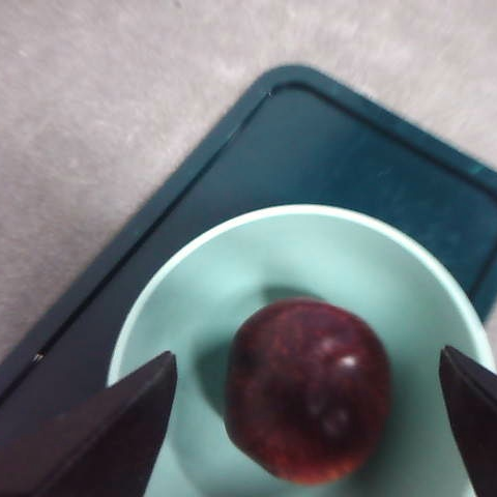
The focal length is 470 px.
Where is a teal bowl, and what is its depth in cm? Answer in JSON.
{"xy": [406, 291], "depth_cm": 18.7}
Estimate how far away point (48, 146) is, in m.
0.242
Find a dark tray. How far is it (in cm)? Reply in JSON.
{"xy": [333, 145], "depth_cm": 24.9}
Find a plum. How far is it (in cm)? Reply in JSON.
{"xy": [310, 389], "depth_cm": 14.6}
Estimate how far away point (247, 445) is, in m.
0.151
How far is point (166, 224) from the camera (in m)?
0.228
